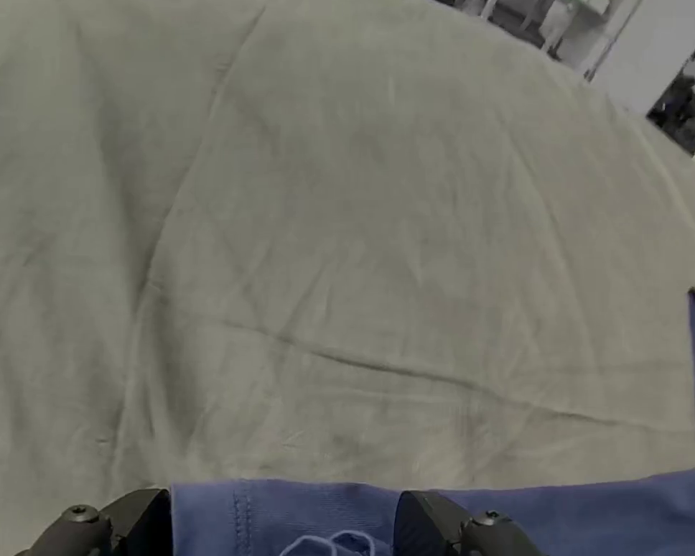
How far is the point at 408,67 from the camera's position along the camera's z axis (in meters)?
0.313

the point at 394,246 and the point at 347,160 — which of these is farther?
the point at 347,160

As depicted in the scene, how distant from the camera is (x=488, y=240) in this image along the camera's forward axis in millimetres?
197

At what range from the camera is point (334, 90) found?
0.239 m

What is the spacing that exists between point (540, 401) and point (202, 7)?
0.359 metres

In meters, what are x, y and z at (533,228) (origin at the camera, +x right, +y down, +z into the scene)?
(0.107, -0.029, 0.222)

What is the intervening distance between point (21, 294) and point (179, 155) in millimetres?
86

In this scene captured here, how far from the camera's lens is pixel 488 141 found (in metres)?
0.273

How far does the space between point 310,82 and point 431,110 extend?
8.7cm

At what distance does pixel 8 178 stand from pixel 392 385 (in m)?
0.170

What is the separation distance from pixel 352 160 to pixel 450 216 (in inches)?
2.14

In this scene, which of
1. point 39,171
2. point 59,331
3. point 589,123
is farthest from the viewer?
point 589,123

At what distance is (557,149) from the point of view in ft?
1.073

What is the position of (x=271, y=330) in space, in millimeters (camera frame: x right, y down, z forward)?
(-24, 17, 126)

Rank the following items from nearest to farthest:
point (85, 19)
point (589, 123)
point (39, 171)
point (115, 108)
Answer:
point (39, 171) → point (115, 108) → point (85, 19) → point (589, 123)

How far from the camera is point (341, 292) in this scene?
0.471ft

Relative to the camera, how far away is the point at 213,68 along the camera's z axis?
8.45 inches

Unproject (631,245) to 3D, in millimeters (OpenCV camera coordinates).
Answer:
(224, -30, 276)

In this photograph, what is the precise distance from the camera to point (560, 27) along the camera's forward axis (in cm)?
315.3

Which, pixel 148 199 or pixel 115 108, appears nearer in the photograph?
pixel 148 199

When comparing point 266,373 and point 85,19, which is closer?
point 266,373

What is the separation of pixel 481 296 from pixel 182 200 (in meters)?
0.127

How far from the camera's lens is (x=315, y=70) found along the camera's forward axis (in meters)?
0.250
